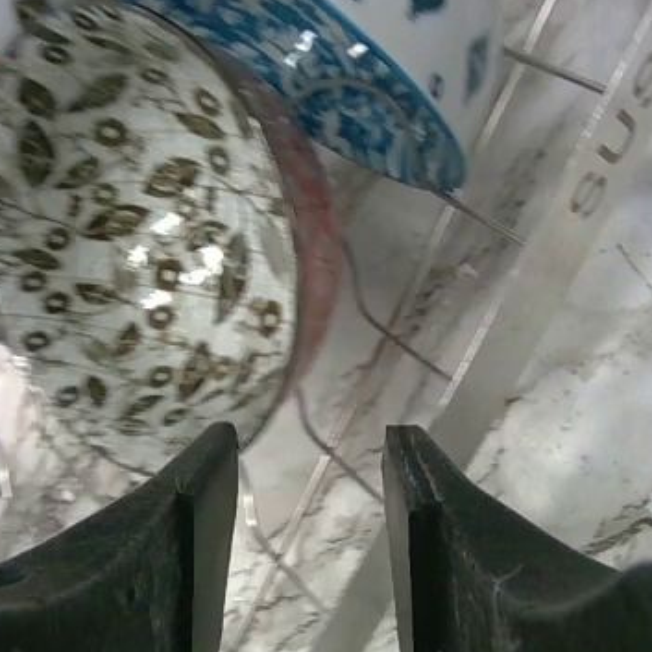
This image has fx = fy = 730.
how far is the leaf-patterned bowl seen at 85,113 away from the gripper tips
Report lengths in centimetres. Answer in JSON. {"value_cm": 12}
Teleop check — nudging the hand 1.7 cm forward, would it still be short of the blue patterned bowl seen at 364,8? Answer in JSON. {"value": true}
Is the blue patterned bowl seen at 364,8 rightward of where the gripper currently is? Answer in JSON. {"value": true}
